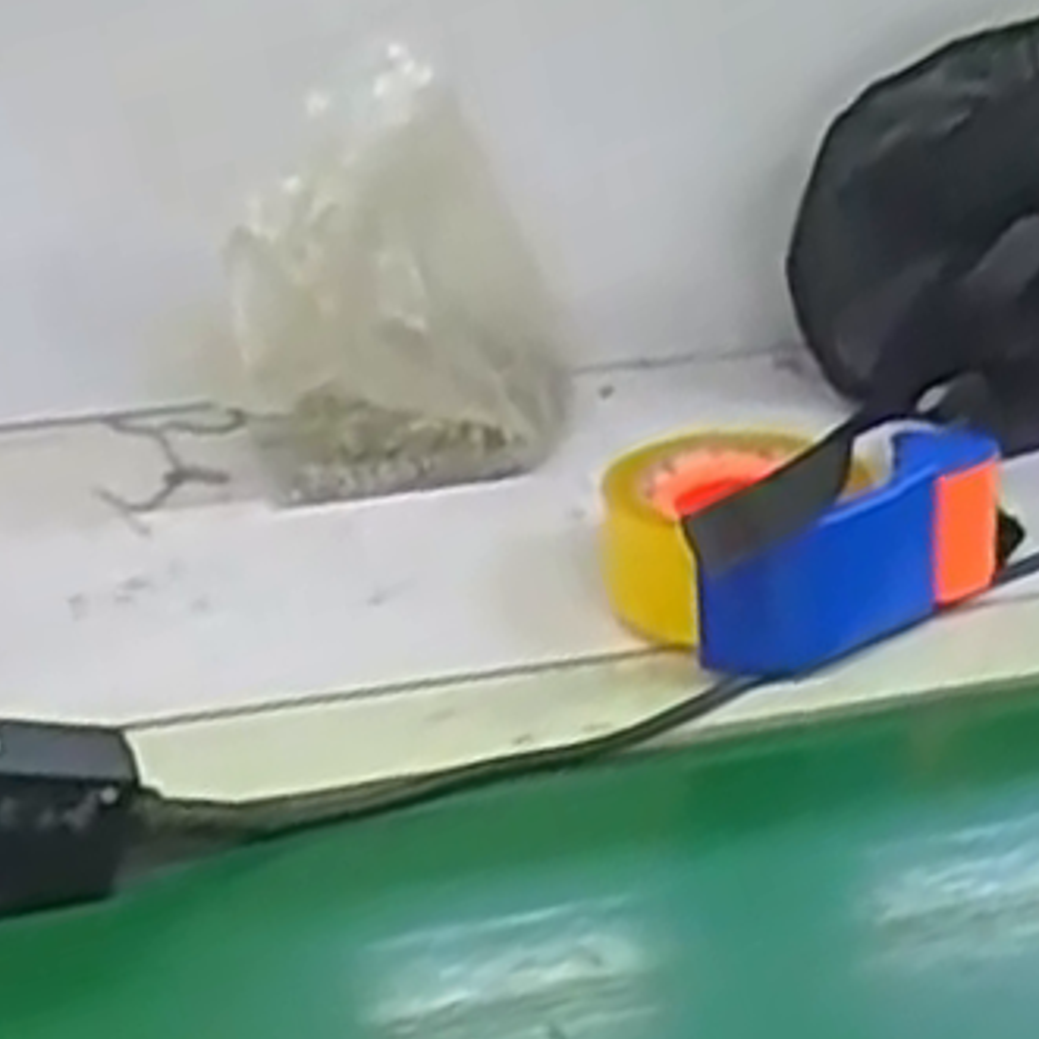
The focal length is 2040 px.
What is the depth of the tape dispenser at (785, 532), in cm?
81.4
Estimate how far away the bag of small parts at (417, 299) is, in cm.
83.7
